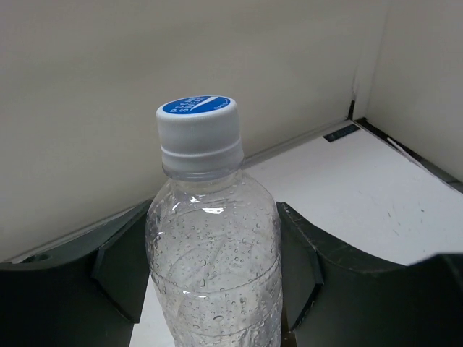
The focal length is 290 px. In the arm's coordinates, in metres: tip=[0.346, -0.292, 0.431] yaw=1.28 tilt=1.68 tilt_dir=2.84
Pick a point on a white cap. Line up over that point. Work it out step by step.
White cap: pixel (198, 126)
Going straight down, the gripper lands at: (215, 208)
Offset right in the image ≈ 0.001 m
Offset up in the image ≈ -0.007 m (measured parallel to the ground, though from here the point appears above the landing spot)
Image right, in the arm's axes = (cos(yaw), sin(yaw)) = (cos(1.28), sin(1.28)) = (0.287, 0.958)
Image up, in the arm's axes = (-sin(yaw), cos(yaw)) = (-0.958, 0.287)
Move = offset right × image right + offset up × image up = 0.001 × (0.287, 0.958) + (-0.007) × (-0.958, 0.287) = (0.007, -0.001) m
Target = tip + move = (0.346, -0.292) + (0.007, -0.001) = (0.353, -0.293) m
Length of the move = √(0.007² + (-0.001)²) = 0.007 m
Lined up to begin with (within 0.02 m)? 0.007 < 0.02, so yes
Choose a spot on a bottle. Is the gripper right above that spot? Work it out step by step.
Bottle: pixel (214, 238)
Going straight down, the gripper lands at: (215, 208)
Offset right in the image ≈ 0.002 m
Offset up in the image ≈ -0.029 m
Image right, in the arm's axes = (cos(yaw), sin(yaw)) = (cos(1.28), sin(1.28)) = (0.287, 0.958)
Image up, in the arm's axes = (-sin(yaw), cos(yaw)) = (-0.958, 0.287)
Move = offset right × image right + offset up × image up = 0.002 × (0.287, 0.958) + (-0.029) × (-0.958, 0.287) = (0.028, -0.006) m
Target = tip + move = (0.346, -0.292) + (0.028, -0.006) = (0.374, -0.298) m
Length of the move = √(0.028² + (-0.006)²) = 0.029 m
Lined up (within 0.02 m)? 0.029 ≥ 0.02, so no
